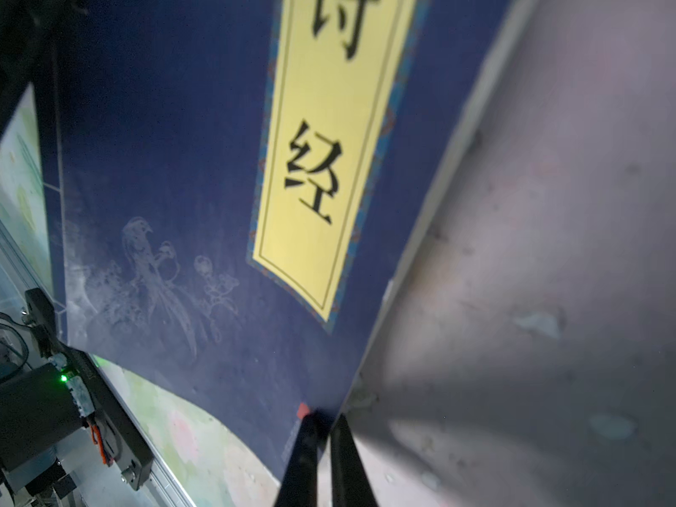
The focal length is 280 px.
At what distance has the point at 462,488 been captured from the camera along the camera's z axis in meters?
0.080

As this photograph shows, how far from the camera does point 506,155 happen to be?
2.20 inches

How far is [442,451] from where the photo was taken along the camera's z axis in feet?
0.263

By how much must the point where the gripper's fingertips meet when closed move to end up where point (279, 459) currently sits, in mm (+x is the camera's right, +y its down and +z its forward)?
(-20, 25, 18)

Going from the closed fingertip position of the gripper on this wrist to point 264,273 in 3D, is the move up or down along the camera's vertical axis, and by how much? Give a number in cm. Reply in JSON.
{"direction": "up", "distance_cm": 4.6}

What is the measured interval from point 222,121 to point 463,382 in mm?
87

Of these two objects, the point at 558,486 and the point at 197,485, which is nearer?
the point at 558,486

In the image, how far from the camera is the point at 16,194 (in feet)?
0.670

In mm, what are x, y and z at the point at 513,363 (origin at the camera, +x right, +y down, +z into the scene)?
(38, 23, 66)

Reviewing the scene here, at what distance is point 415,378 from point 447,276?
2.9cm

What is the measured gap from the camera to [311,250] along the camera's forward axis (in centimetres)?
7.4

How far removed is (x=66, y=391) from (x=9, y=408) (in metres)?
0.032

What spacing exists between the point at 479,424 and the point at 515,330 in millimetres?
26

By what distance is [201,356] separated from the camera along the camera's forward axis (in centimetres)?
11.8

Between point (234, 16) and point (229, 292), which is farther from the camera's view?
point (229, 292)

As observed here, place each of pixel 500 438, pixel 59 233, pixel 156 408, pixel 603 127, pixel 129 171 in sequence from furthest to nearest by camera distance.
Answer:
1. pixel 156 408
2. pixel 59 233
3. pixel 129 171
4. pixel 500 438
5. pixel 603 127

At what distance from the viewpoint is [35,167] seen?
0.169 meters

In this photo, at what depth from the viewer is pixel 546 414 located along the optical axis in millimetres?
66

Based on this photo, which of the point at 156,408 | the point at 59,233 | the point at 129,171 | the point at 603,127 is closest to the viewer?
the point at 603,127

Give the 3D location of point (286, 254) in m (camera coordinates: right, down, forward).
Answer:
(-0.015, 0.000, 0.078)

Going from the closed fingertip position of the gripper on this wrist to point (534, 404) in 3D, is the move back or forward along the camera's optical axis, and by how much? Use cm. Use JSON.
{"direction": "back", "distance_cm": 2.7}

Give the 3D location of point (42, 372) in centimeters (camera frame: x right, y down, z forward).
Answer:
(-23.7, 8.9, 20.5)

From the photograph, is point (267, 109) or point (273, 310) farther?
point (273, 310)

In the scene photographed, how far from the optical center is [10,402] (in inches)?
7.20

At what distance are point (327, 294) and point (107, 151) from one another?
8.9cm

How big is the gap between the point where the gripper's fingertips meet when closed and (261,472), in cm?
6.8
